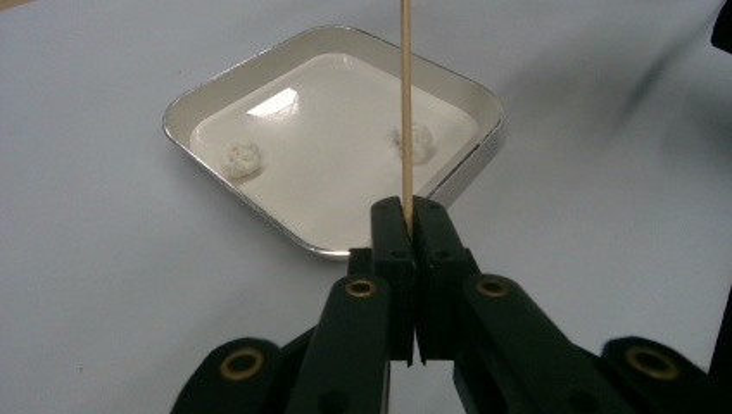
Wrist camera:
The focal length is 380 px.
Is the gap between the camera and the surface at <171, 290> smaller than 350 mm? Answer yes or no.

Yes.

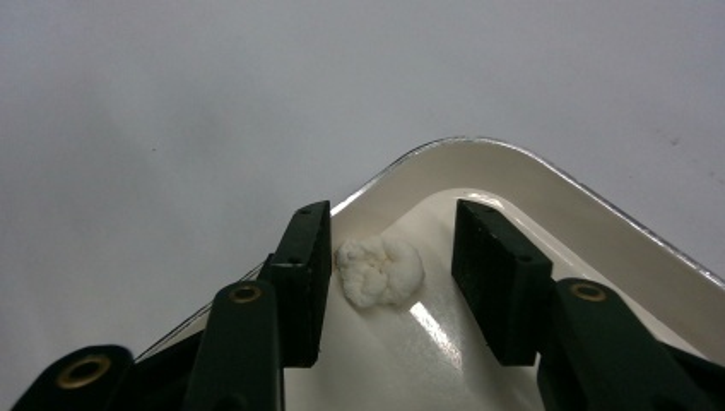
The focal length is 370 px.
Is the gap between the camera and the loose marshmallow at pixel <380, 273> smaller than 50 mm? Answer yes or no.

No.

